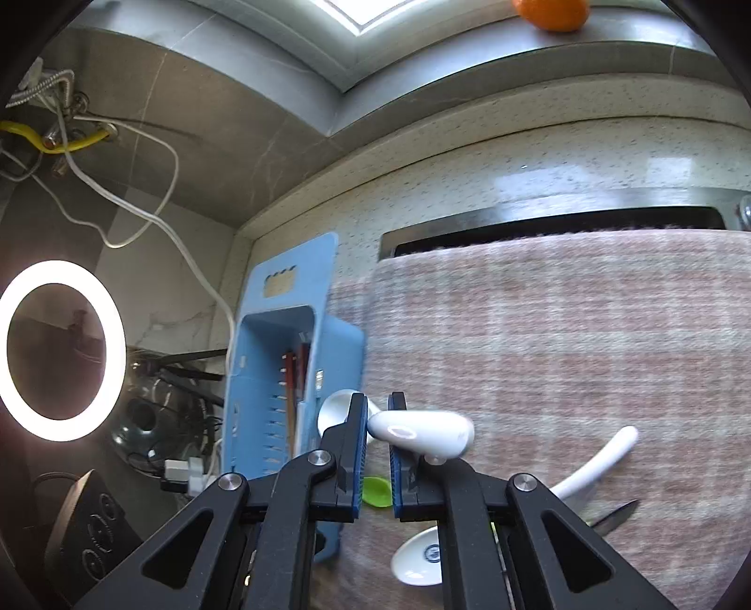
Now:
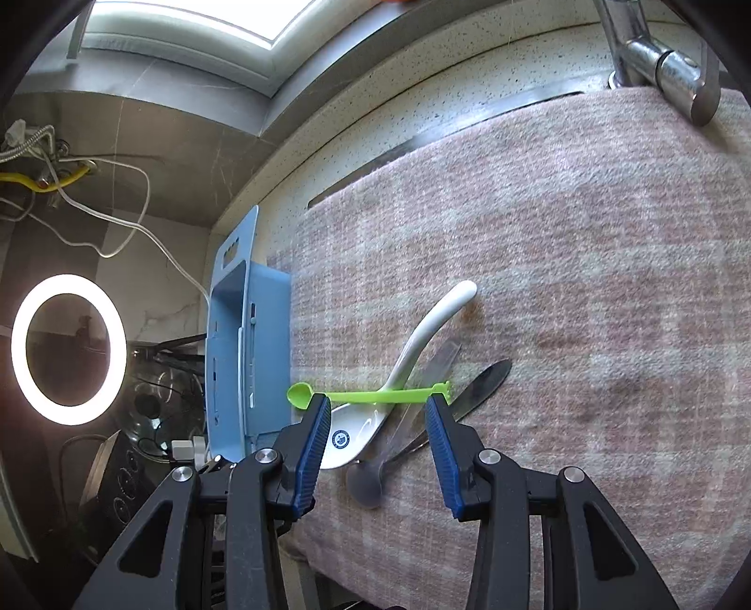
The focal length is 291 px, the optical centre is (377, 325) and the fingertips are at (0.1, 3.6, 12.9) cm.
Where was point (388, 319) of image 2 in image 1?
[524, 441]
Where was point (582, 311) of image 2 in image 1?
[705, 465]
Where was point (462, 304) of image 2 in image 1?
[624, 453]
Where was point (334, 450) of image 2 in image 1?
[425, 563]
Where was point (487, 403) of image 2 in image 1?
[608, 535]
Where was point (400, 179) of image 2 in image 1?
[559, 268]
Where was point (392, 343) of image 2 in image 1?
[522, 467]
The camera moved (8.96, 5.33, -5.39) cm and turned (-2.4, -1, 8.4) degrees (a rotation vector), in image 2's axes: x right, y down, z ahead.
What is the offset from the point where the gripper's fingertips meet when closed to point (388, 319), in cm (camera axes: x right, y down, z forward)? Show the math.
In image 1: (524, 441)
Lens distortion: too large to triangulate
Depth by eye ≈ 19.9 cm
Right of the camera = (x - centre x) × depth / focal length = (388 - 377) × 19.9 / 291 = 0.8 cm
Down from the camera = (y - centre y) × depth / focal length = (319 - 325) × 19.9 / 291 = -0.4 cm
Offset = (right, down, depth) - fingertips = (0.8, -0.4, 19.9) - (0.1, 3.6, 12.9) = (0.7, -4.0, 7.0) cm
Between the fingers? no
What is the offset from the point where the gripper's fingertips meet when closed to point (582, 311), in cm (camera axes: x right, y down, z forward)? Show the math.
In image 1: (705, 465)
Lens distortion: too large to triangulate
Depth by eye ≈ 11.3 cm
Right of the camera ≈ 9.8 cm
Down from the camera ≈ -0.7 cm
Offset = (right, down, depth) - fingertips = (9.8, -0.7, 11.3) - (0.1, 3.6, 12.9) = (9.7, -4.3, -1.6) cm
Between the fingers? no
